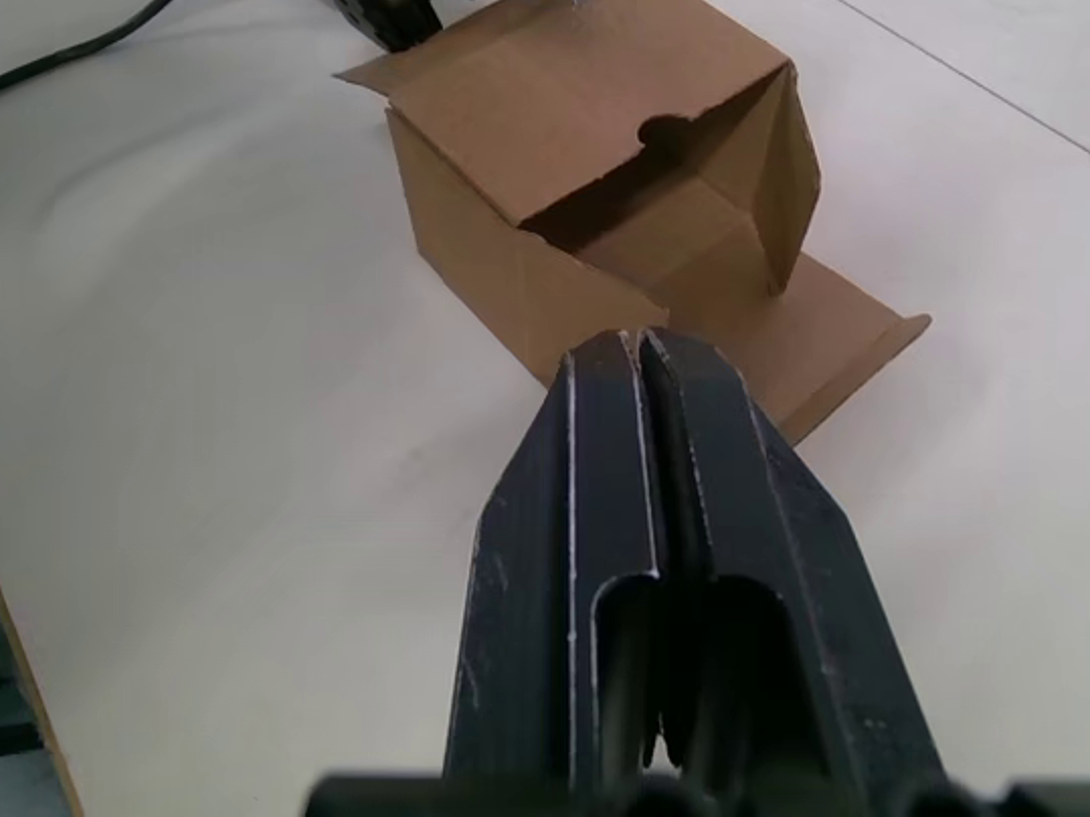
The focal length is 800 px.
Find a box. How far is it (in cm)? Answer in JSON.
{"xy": [605, 154], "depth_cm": 20.6}
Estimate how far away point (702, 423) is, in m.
0.072
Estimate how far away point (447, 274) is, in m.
0.264
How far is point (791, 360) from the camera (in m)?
0.244
